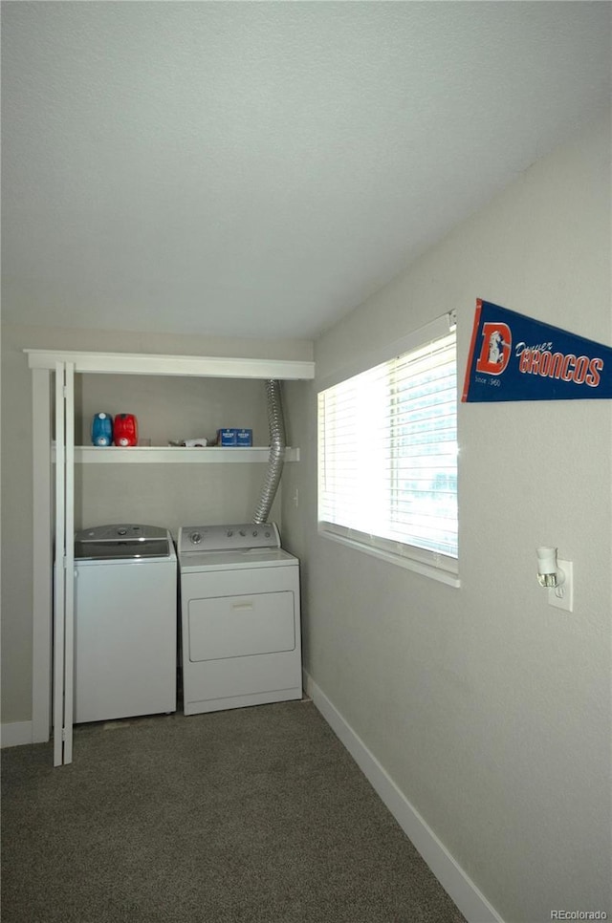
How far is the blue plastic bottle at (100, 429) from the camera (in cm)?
359.8
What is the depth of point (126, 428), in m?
3.689
